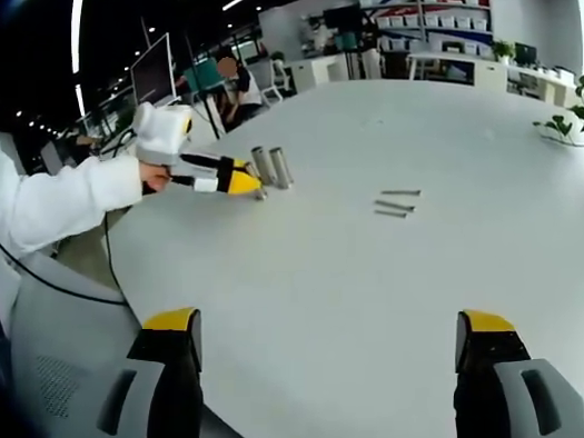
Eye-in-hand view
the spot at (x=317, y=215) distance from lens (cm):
30.3
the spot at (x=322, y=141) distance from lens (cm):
47.3
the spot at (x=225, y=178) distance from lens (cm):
30.6
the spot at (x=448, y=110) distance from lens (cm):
47.4
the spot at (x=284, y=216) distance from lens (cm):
32.0
